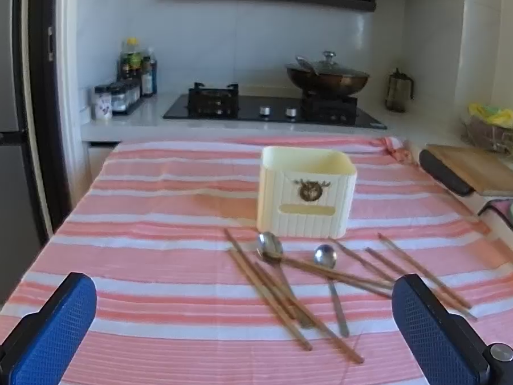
The smaller spoon at (326, 255) is at a depth of five hundred thirty-nine millimetres.
Side to side, the width of the cream utensil holder at (304, 186) is about one hundred sixty millimetres.
Along the camera's viewing axis, the cream utensil holder at (304, 186) is five hundred seventy-two millimetres out.
